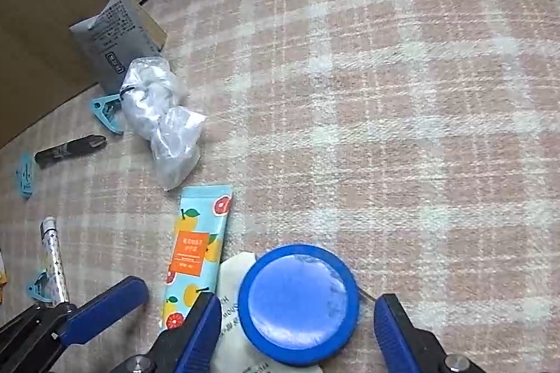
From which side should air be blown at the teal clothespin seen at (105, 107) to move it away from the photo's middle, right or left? right
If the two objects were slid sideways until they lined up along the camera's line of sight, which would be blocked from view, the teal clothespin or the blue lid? the teal clothespin
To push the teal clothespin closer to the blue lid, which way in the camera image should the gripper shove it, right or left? right
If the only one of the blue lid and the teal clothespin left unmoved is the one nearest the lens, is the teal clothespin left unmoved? no
